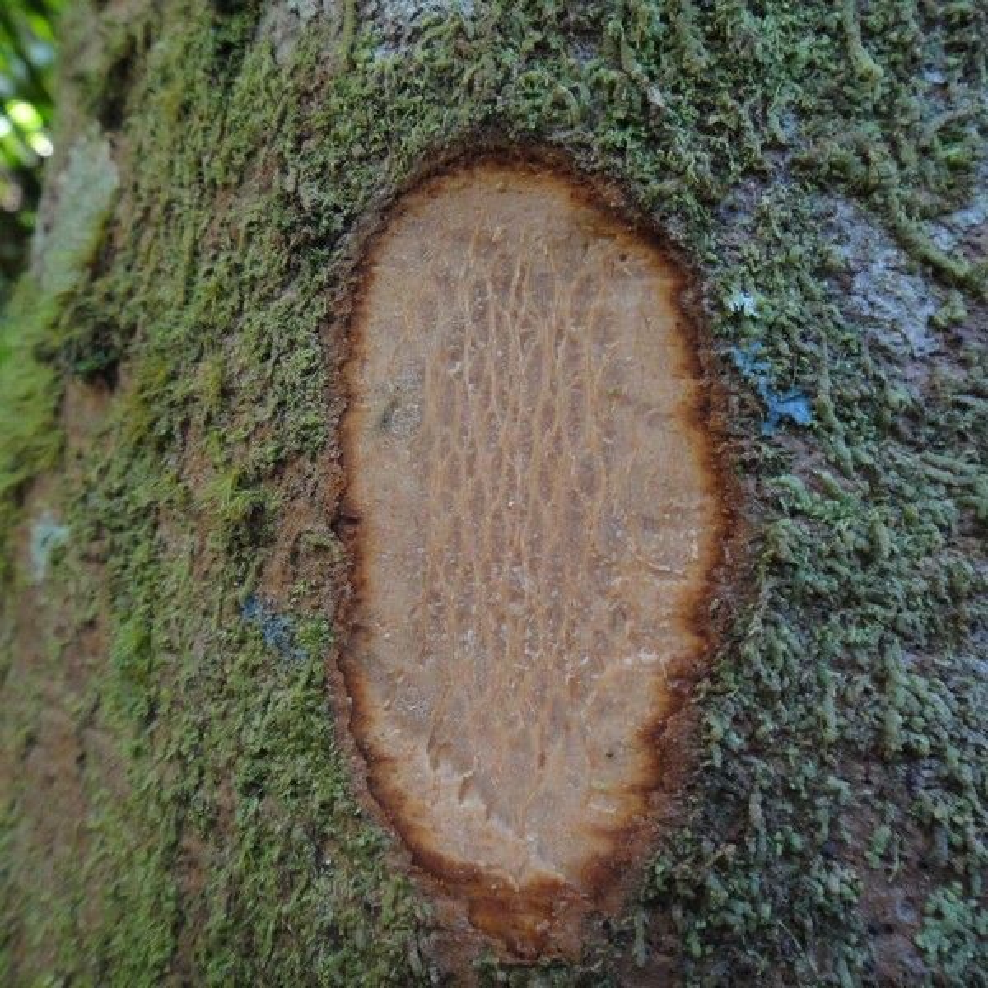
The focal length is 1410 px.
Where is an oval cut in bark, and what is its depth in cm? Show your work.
Location: (521, 539)
Endpoints: (521, 170), (521, 954)
Size in pixels = 954 − 170 = 784 px
Real size ≈ 10.9 cm
Distance = focal length × real size ÷ size in pixels = 1410 × 10.9 ÷ 784 = 19.6 cm
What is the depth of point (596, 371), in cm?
19.6
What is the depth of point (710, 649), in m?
0.188
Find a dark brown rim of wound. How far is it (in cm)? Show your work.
Location: (702, 619)
Endpoints: (544, 152), (544, 955)
Size in pixels = 955 − 152 = 803 px
Real size ≈ 10.9 cm
Distance = focal length × real size ÷ size in pixels = 1410 × 10.9 ÷ 803 = 19.1 cm
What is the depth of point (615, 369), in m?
0.195
